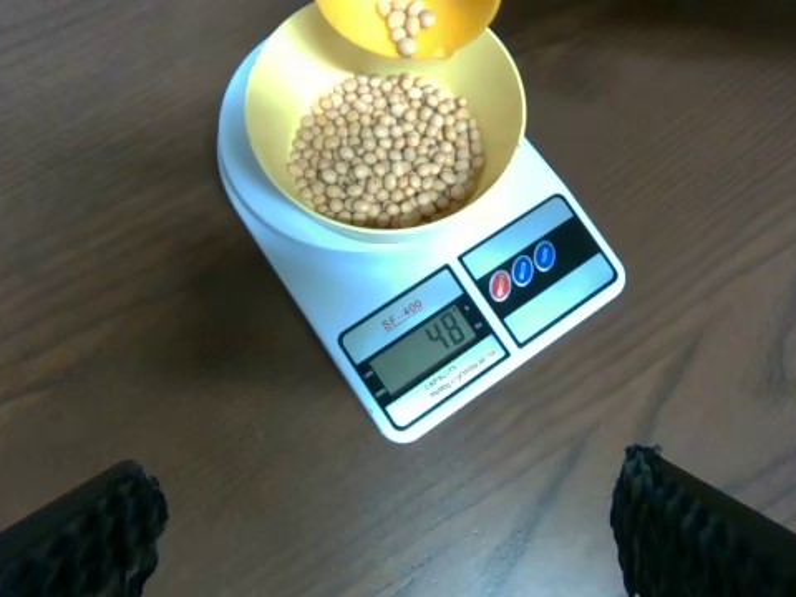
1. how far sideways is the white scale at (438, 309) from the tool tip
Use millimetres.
25 right
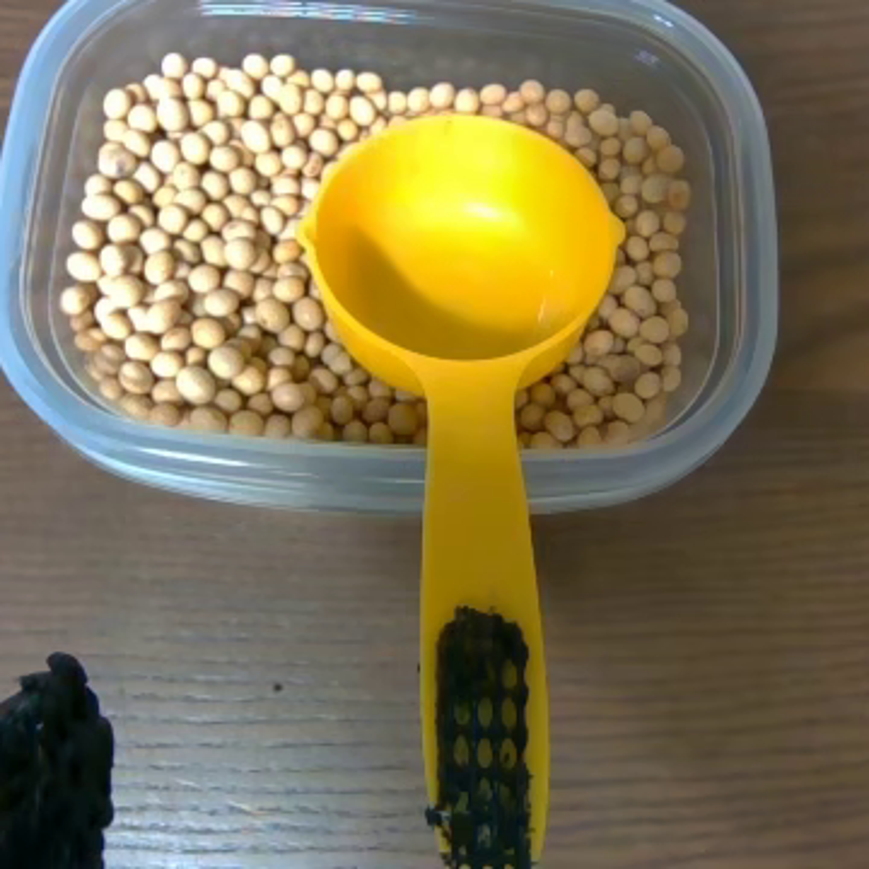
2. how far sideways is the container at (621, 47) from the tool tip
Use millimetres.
36 right
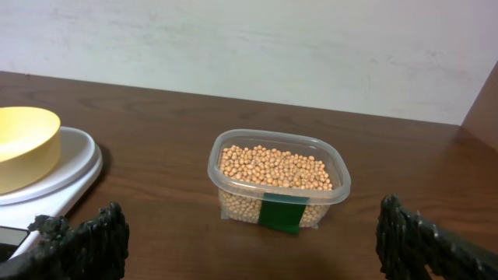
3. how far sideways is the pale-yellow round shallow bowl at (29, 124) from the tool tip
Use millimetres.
261 left
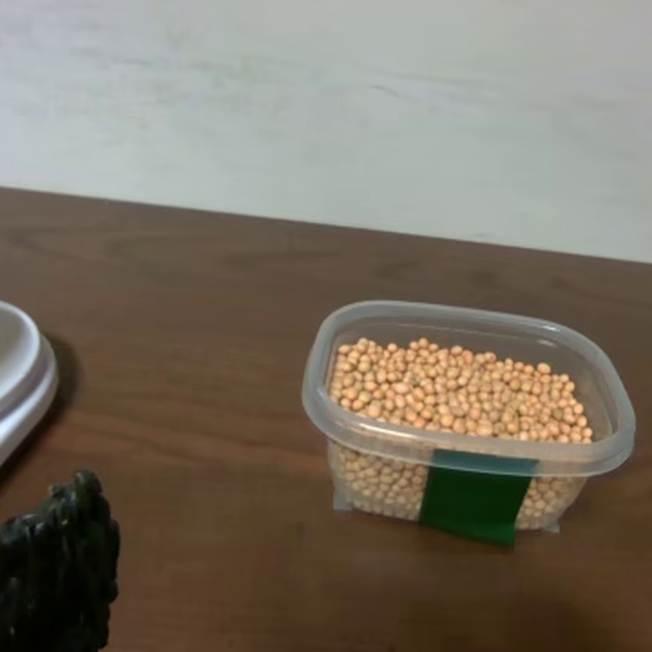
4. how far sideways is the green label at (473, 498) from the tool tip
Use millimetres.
37 right
